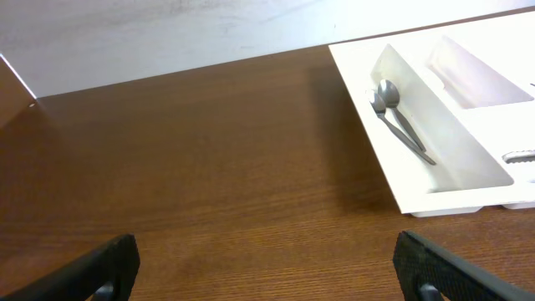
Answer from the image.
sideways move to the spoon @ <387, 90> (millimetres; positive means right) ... 163
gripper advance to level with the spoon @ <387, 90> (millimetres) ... 299
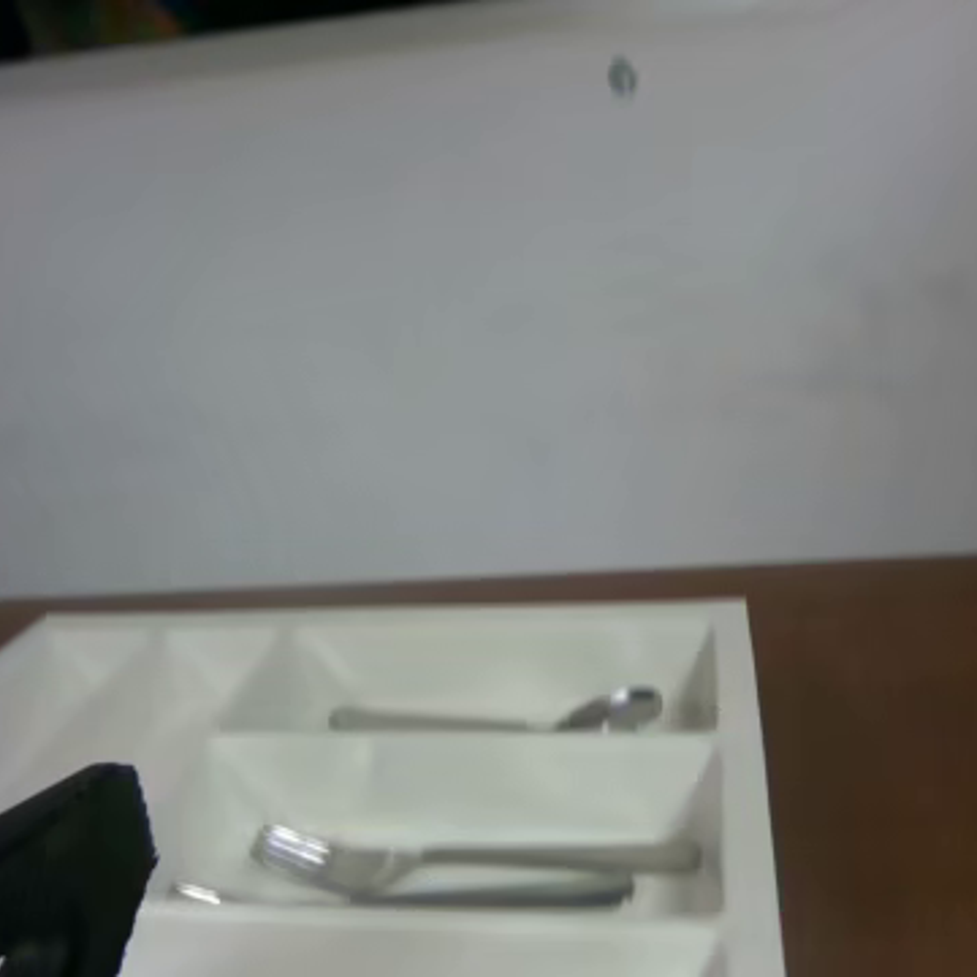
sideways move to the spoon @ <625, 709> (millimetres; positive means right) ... 31
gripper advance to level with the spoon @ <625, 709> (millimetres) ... 286
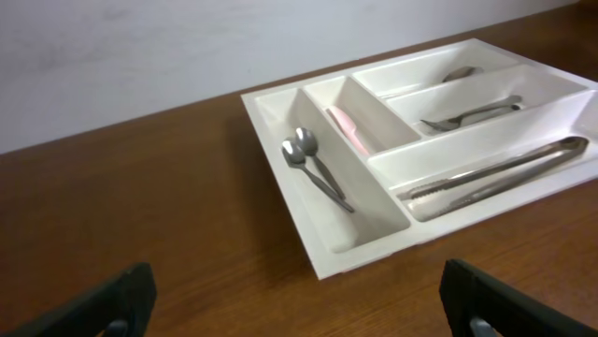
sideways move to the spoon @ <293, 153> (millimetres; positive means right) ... -8
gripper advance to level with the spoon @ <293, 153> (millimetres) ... 296
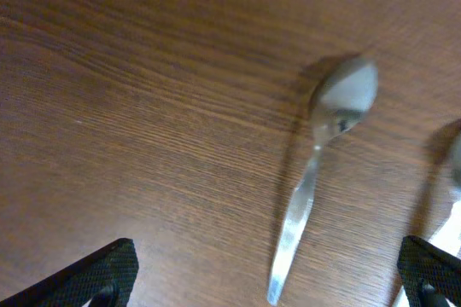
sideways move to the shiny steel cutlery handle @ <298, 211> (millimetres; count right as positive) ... 16
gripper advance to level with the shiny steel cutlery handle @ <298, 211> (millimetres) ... 50
